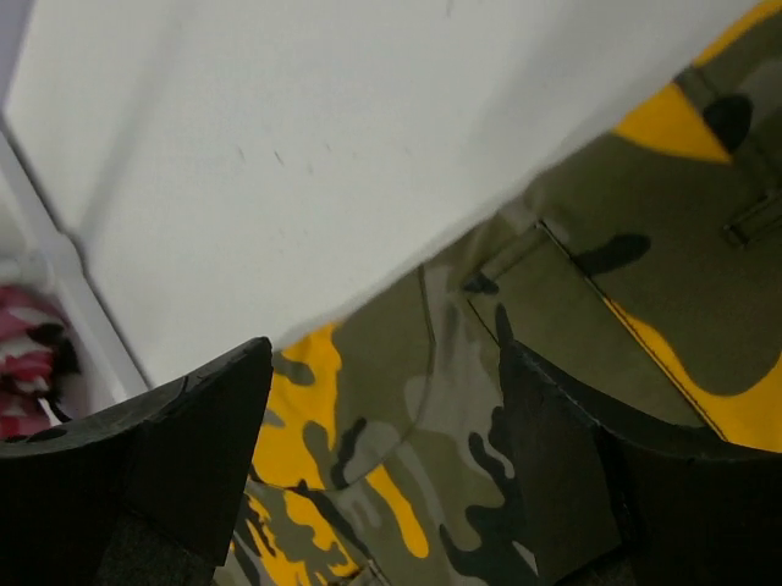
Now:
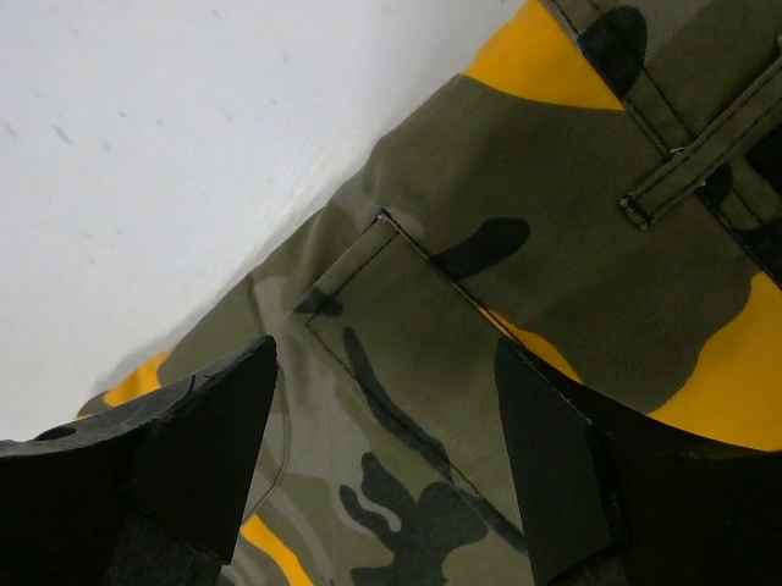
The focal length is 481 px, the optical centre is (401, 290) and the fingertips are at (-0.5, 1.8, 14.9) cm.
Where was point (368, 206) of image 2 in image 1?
[528, 217]
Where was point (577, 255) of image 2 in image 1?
[686, 265]
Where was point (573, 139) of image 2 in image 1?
[690, 181]
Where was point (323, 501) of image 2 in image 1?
[445, 453]
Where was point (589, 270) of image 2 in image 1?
[696, 277]
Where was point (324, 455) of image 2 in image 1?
[456, 412]
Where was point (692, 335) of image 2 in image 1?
[776, 333]
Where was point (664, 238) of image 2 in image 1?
[757, 256]
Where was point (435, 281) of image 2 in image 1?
[573, 275]
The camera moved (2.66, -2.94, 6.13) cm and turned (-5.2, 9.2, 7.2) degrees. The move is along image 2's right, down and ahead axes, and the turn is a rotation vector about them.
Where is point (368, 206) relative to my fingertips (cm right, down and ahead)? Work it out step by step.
Same point in image 1: (528, 217)
Lens distortion: small
Corrected for the turn = (528, 217) rotated by (5.2, -9.2, -7.2) degrees = (437, 164)
Parallax in x = 437 - 368 = 69 px
Pixels from centre = 437 - 401 = 36 px
Depth = (focal length × move right - pixels from centre × move ahead) / parallax = (481 × 2.66 - 36 × 6.13) / 69 = (1279.46 - 220.68) / 69 = 1058.78 / 69 = 15.3 cm
Right of the camera = (x - centre x) × depth / focal length = (368 - 401) × 15.3 / 481 = -1.0 cm
Down from the camera = (y - centre y) × depth / focal length = (206 - 290) × 15.3 / 481 = -2.7 cm
From the fingertips = (right, down, depth) - fingertips = (-1.0, -2.7, 15.3) - (-0.5, 1.8, 14.9) = (-0.5, -4.5, 0.4) cm
Between the fingers? no
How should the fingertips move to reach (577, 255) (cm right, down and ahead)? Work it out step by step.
Same point in image 1: (686, 265)
Lens distortion: small
Corrected for the turn = (686, 265) rotated by (5.2, -9.2, -7.2) degrees = (585, 196)
Parallax in y = 196 - 255 = -59 px
Pixels from centre = 196 - 290 = -94 px
Depth = (focal length × move down - pixels from centre × move ahead) / parallax = (481 × (-2.94) - (-94) × 6.13) / (-59) = (-1414.14 - (-576.22)) / (-59) = -837.92 / (-59) = 14.2 cm
Right of the camera = (x - centre x) × depth / focal length = (577 - 401) × 14.2 / 481 = 5.2 cm
Down from the camera = (y - centre y) × depth / focal length = (255 - 290) × 14.2 / 481 = -1.0 cm
From the fingertips = (right, down, depth) - fingertips = (5.2, -1.0, 14.2) - (-0.5, 1.8, 14.9) = (5.7, -2.8, -0.7) cm
Between the fingers? no
